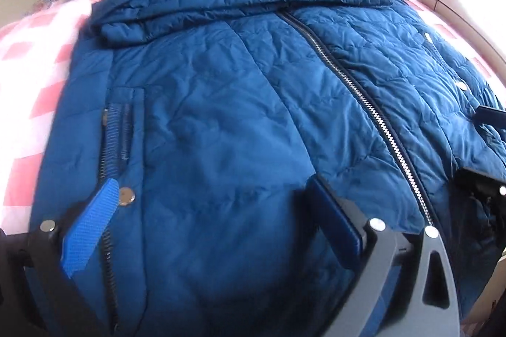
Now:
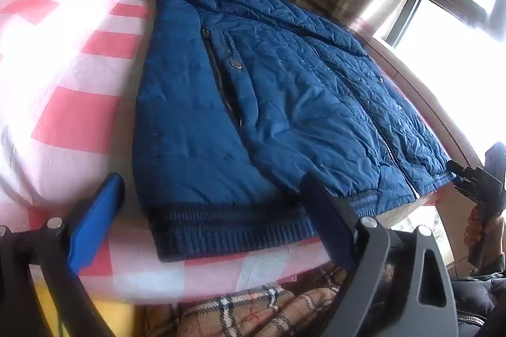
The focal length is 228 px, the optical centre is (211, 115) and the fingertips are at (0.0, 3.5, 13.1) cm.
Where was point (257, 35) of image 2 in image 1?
[191, 73]
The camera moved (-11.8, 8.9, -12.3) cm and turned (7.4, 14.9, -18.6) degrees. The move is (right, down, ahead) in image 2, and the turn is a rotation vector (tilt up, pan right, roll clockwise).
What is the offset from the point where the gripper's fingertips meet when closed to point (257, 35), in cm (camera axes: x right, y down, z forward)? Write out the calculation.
Same point in image 1: (191, 73)
Lens distortion: small
Without the rotation = (191, 73) rotated by (-7.4, -14.9, 18.6) degrees = (141, 87)
Parallax in x = 141 − 257 = -116 px
Pixels from centre = 141 − 211 = -70 px
Depth = (focal length × move right − pixels from centre × move ahead) ÷ parallax = (228 × (-11.8) − (-70) × (-12.3)) ÷ (-116) = (-2690.4 − 861) ÷ (-116) = -3551.4 ÷ (-116) = 30.6 cm
Right of the camera ≈ 6.5 cm
Down from the camera ≈ -11.4 cm
From the fingertips = (right, down, depth) − fingertips = (6.5, -11.4, 30.6) − (0.0, 3.5, 13.1) = (6.5, -14.9, 17.5) cm
Between the fingers? no
